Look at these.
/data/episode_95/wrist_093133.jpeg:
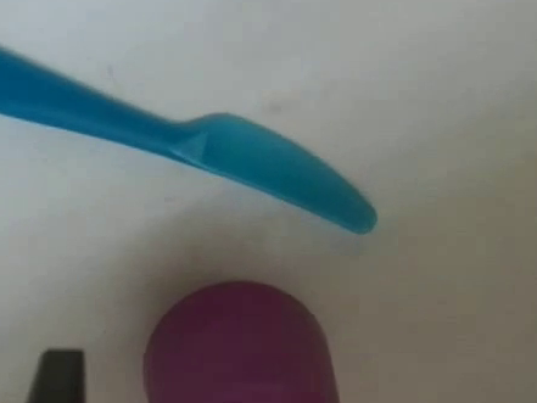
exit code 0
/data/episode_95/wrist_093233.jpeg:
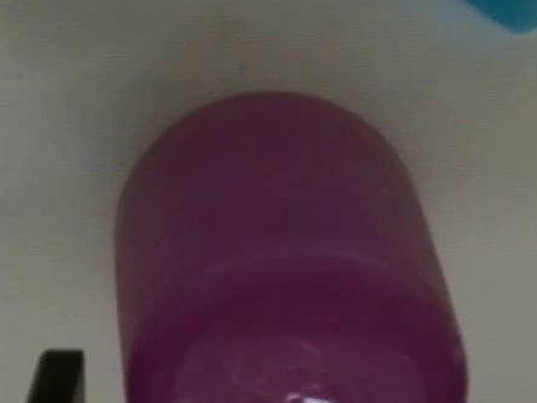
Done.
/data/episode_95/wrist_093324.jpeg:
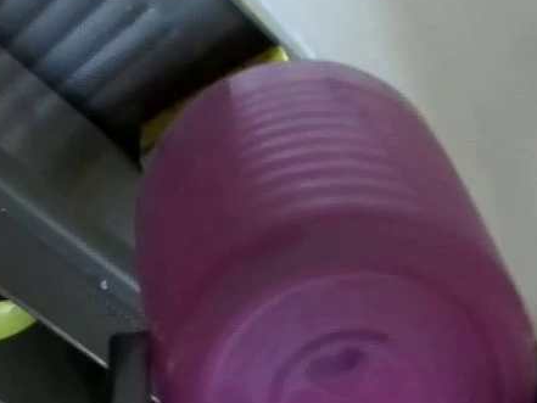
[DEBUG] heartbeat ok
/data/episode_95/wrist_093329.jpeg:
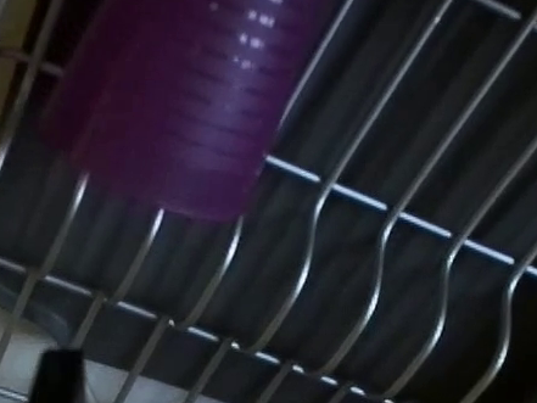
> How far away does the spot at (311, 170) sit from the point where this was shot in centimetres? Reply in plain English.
That's 36.4 cm.
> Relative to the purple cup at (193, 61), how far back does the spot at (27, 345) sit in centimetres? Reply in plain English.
by 10.5 cm
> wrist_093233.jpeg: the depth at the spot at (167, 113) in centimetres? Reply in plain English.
The spot at (167, 113) sits about 22.2 cm away.
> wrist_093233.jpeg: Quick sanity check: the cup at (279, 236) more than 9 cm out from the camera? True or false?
true
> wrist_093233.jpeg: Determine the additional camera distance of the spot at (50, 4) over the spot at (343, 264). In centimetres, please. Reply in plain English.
Around 5.7 cm deeper.
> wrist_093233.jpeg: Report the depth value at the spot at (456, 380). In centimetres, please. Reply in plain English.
Somewhere near 15.8 cm.
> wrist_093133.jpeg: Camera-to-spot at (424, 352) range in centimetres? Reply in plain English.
Somewhere near 37.9 cm.
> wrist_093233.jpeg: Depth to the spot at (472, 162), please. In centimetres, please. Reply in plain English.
23.3 cm from the camera.
